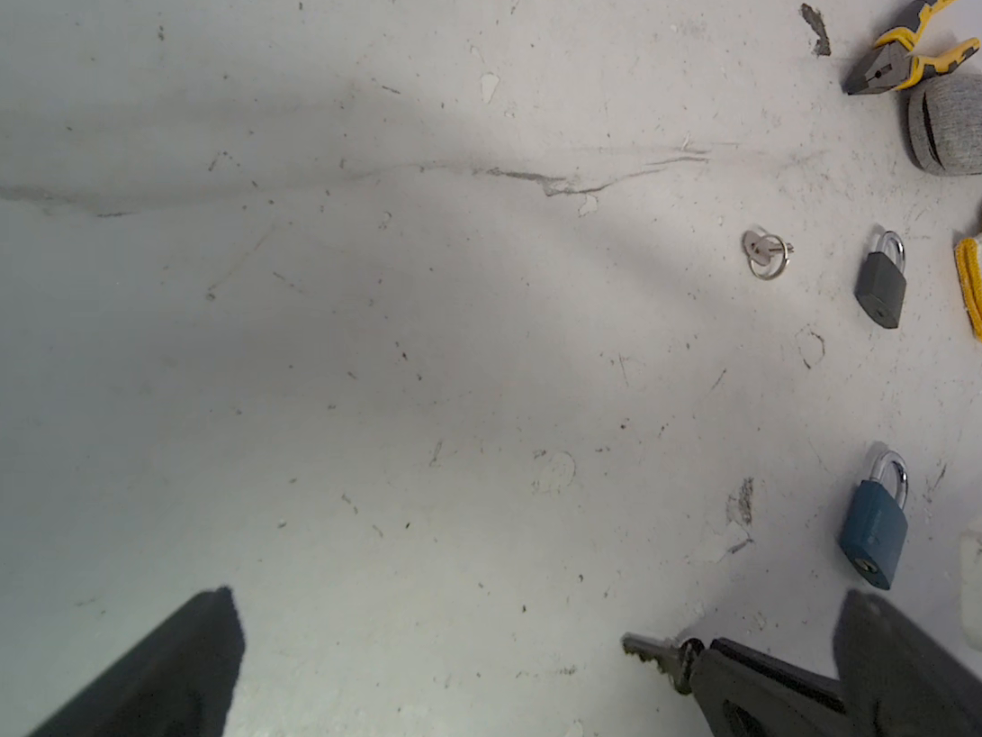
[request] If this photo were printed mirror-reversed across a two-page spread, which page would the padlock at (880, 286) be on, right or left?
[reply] left
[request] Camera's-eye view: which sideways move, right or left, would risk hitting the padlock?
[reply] right
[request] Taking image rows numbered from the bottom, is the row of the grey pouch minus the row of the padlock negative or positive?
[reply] positive
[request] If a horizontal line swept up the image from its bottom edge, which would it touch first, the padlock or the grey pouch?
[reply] the padlock
